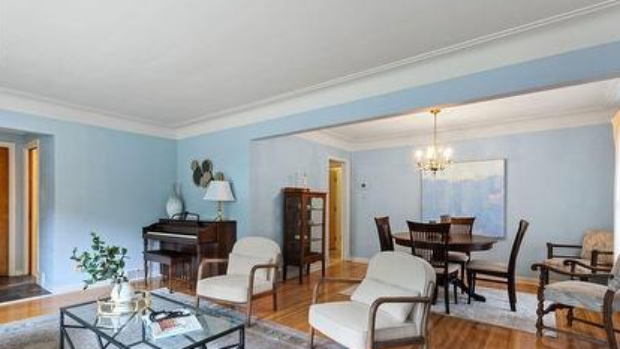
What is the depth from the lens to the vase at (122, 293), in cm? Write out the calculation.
Edges: (110, 291), (134, 291)
Physical size parallel to the image plane ≈ 16.3 cm
Size in pixels = 134 - 110 = 24 px
Focal length ≈ 330 px
Distance = focal length · physical size / size in pixels = 330 · 16.3 / 24 = 224.1 cm
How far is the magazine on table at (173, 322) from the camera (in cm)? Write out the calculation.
Edges: (143, 327), (198, 317)
Physical size parallel to the image plane ≈ 34.3 cm
Size in pixels = √((198 - 143)² + (327 - 317)²) = 56 px
Distance = focal length · physical size / size in pixels = 330 · 34.3 / 56 = 202.1 cm
